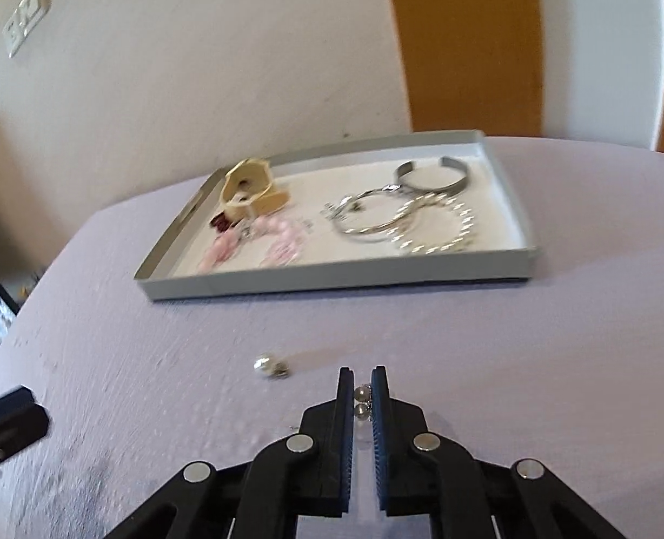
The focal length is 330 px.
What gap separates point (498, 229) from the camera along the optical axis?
21.8 cm

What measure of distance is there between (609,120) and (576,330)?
343 mm

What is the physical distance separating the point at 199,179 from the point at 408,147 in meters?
0.30

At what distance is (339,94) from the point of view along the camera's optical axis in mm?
367

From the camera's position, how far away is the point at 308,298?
21.8cm

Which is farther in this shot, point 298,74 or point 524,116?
point 298,74

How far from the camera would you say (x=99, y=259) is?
373 millimetres

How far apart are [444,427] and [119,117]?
0.59m

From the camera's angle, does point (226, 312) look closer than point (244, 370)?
No

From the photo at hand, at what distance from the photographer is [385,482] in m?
0.07

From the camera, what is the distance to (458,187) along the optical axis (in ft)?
0.86

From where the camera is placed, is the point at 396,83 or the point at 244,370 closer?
the point at 244,370

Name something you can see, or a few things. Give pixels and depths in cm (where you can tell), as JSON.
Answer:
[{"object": "pearl bracelet", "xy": [439, 227]}, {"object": "grey tray", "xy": [342, 282], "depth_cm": 20.6}, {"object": "loose pearl earring", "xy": [269, 366], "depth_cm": 17.7}, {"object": "cream watch", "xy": [250, 189]}]

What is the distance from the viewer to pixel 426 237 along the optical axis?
0.757 feet

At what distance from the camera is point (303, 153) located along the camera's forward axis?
350 mm

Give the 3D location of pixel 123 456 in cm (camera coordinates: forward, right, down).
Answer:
(16.0, -13.9, 11.6)

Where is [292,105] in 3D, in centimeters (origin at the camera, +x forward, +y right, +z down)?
(38.7, -5.3, -20.9)

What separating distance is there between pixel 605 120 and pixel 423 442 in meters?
0.46
